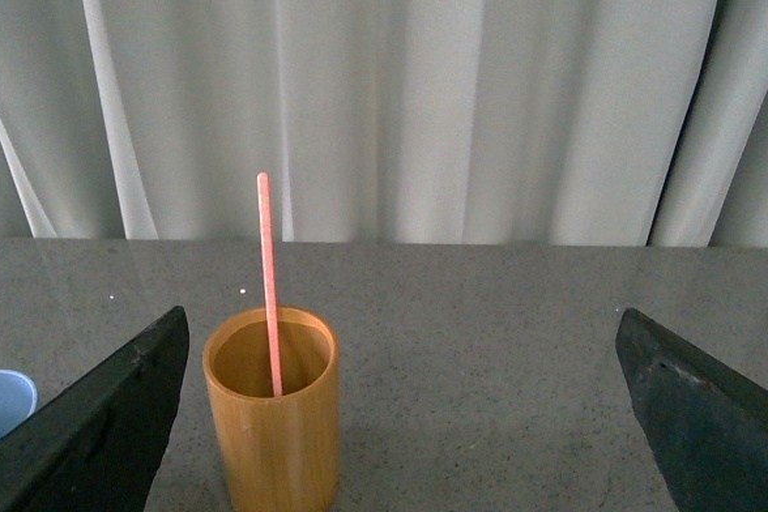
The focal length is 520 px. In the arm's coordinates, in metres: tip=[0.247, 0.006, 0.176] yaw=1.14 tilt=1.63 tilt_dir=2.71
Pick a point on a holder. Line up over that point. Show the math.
Holder: pixel (272, 423)
Spot straight below the gripper: below the picture
Gap right in the picture ≈ -0.055 m
Gap up in the picture ≈ 0.121 m
Picture right, in the arm's axes = (cos(yaw), sin(yaw)) = (cos(1.14), sin(1.14)) = (0.418, 0.909)
Picture up, in the arm's axes = (-sin(yaw), cos(yaw)) = (-0.909, 0.418)
Move = gap right × picture right + gap up × picture up = -0.055 × (0.418, 0.909) + 0.121 × (-0.909, 0.418) = (-0.133, 0.001) m
New position = tip + move = (0.247, 0.006) + (-0.133, 0.001) = (0.114, 0.007) m
Distance to move = √((-0.133)² + 0.001²) = 0.133 m
Lined up before moving (within 0.02 m)? 0.133 ≥ 0.02, so no
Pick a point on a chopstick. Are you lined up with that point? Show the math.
Chopstick: pixel (269, 277)
Spot straight below the gripper: below the picture
Gap right in the picture ≈ -0.062 m
Gap up in the picture ≈ 0.196 m
Picture right, in the arm's axes = (cos(yaw), sin(yaw)) = (cos(1.14), sin(1.14)) = (0.418, 0.909)
Picture up, in the arm's axes = (-sin(yaw), cos(yaw)) = (-0.909, 0.418)
Move = gap right × picture right + gap up × picture up = -0.062 × (0.418, 0.909) + 0.196 × (-0.909, 0.418) = (-0.204, 0.026) m
New position = tip + move = (0.247, 0.006) + (-0.204, 0.026) = (0.043, 0.032) m
Distance to move = √((-0.204)² + 0.026²) = 0.206 m
Lined up (within 0.02 m)? 0.206 ≥ 0.02, so no
